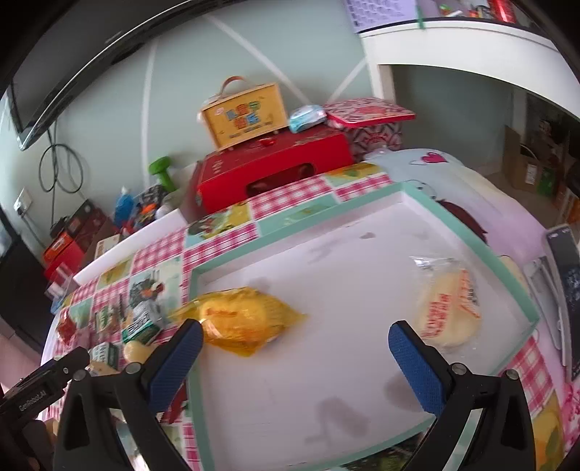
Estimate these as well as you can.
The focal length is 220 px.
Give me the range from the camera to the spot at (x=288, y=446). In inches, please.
Approximately 4.9 in
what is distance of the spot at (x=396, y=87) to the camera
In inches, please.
Approximately 21.6 in
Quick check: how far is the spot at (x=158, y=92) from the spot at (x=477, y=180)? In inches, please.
Approximately 31.0 in
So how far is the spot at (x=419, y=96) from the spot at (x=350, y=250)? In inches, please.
Approximately 31.2 in
